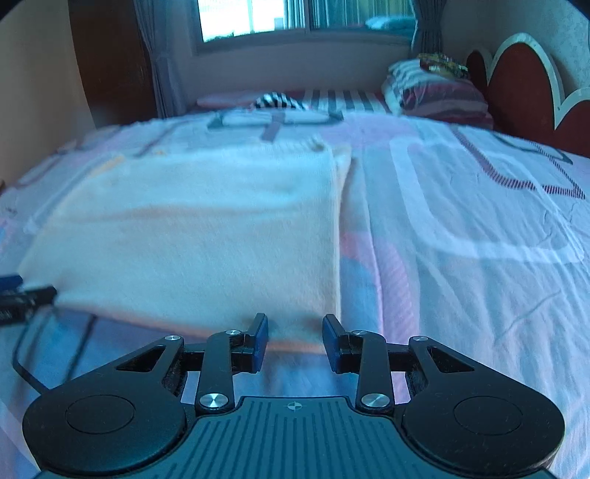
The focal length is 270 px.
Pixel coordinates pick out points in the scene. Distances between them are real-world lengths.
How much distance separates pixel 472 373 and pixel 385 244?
0.159 m

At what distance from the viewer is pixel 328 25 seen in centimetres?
144.2

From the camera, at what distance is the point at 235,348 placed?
0.094 meters

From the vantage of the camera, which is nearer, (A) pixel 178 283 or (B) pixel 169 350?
(B) pixel 169 350

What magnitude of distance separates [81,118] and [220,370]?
291.5 centimetres

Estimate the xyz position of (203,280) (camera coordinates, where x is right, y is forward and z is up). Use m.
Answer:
(-0.066, 0.191, -0.018)

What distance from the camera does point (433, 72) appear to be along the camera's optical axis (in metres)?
1.050

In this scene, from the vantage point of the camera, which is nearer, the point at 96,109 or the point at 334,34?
the point at 334,34

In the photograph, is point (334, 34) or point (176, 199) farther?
point (334, 34)

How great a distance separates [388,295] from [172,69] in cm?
217.7

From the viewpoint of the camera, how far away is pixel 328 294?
17.4 cm

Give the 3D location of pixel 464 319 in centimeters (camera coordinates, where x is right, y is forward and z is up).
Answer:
(11.5, 15.8, -4.4)

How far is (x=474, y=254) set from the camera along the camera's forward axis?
19.8cm

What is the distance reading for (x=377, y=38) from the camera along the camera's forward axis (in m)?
1.366

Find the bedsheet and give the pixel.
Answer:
(460, 258)

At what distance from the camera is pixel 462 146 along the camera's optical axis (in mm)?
353

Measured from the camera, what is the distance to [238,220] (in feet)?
0.757

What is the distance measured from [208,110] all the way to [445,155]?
1614 mm
